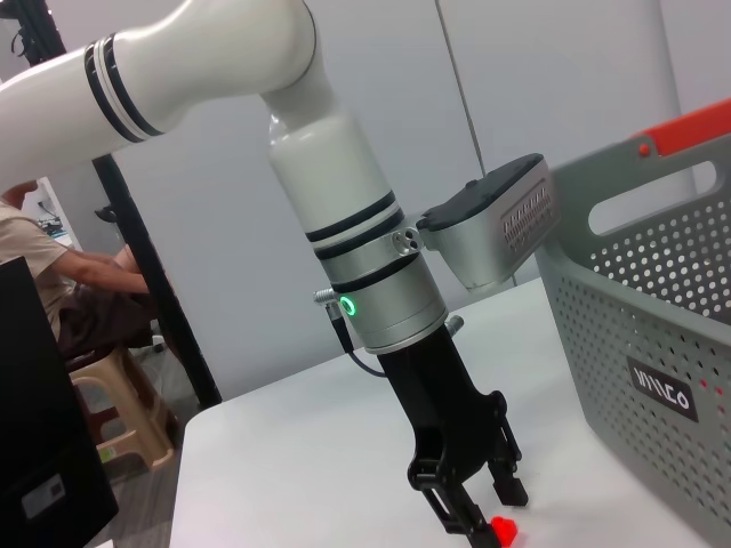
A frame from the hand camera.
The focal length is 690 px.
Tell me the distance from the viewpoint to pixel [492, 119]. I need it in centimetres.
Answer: 79.5
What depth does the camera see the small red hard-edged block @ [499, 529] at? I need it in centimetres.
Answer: 44.4
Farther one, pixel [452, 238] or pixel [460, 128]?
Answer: pixel [460, 128]
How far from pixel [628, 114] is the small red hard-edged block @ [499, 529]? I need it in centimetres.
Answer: 55.1
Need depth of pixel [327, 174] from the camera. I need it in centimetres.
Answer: 37.5
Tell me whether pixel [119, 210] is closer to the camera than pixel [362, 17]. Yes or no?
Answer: No
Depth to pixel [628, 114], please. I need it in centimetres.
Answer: 81.0
